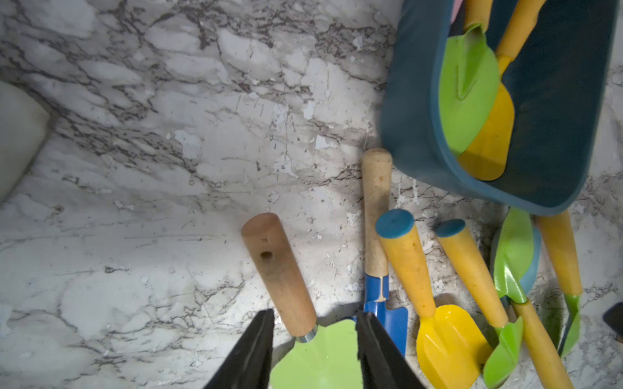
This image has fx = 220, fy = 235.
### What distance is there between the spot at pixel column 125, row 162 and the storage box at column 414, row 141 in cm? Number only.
17.3

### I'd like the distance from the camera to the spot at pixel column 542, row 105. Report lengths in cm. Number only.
18.9

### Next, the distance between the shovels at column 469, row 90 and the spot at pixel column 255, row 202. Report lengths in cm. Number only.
18.3

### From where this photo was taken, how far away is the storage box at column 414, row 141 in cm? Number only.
13.8

